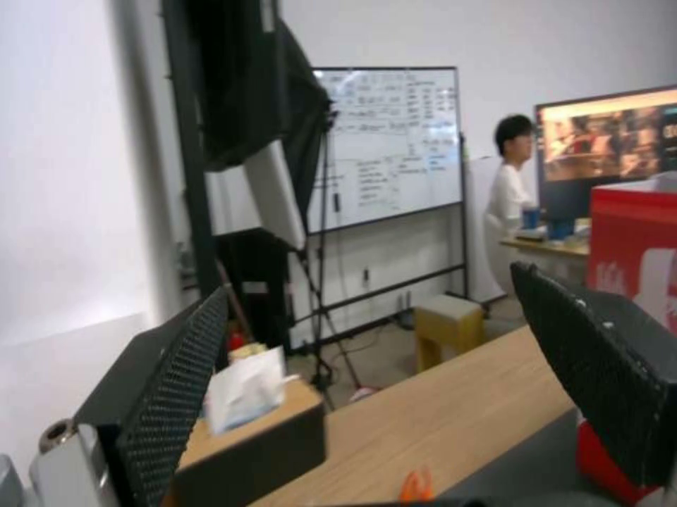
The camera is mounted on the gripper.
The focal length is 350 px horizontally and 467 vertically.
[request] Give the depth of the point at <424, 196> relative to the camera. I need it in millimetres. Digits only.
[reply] 2760
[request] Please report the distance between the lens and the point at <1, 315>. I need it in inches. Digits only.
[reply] 20
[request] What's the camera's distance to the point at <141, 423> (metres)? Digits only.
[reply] 0.07
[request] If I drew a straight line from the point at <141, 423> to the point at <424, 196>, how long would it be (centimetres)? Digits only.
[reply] 281
